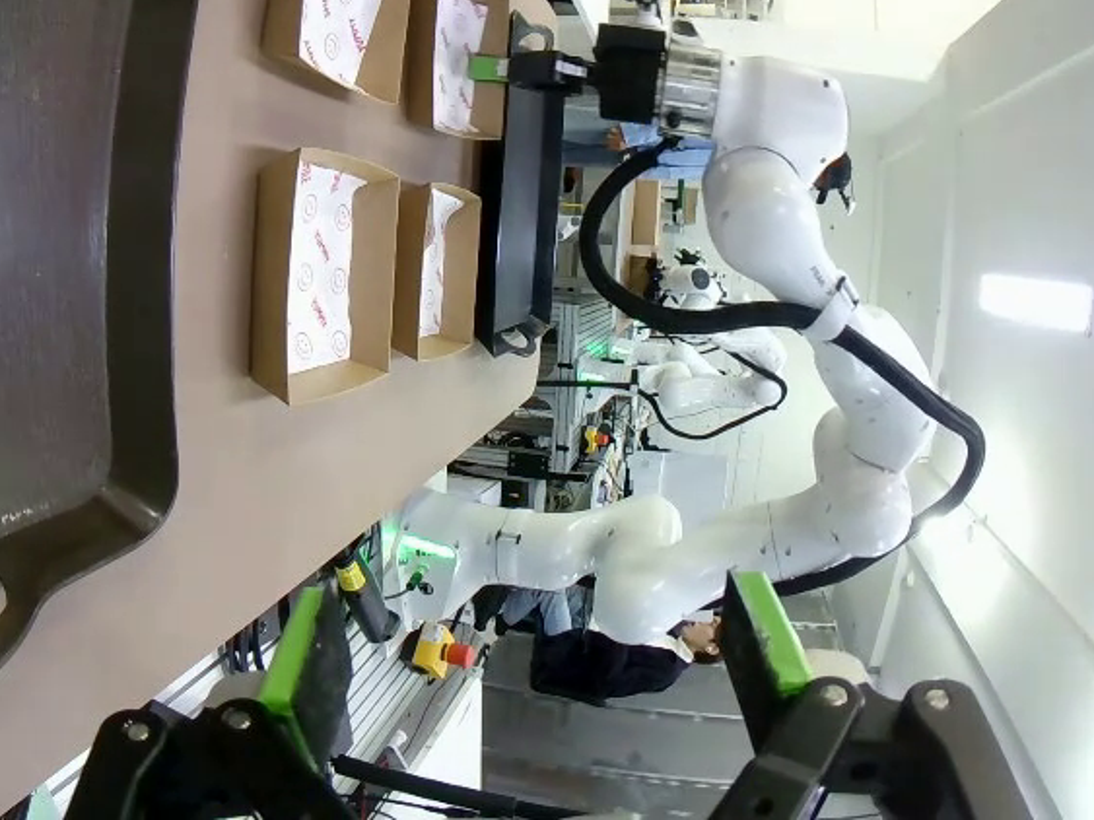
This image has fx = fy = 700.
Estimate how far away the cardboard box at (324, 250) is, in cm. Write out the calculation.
Real size ≈ 15.5 cm
Opposite edges: (316, 398), (330, 152)
Size in the image = √((330 − 316)² + (398 − 152)²) = 246 px
Distance from the camera = focal length × real size ÷ size in the image = 700 × 15.5 ÷ 246 = 44.1 cm
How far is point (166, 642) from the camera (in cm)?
30.4
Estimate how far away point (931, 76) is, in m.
3.724
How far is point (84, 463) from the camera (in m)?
0.252
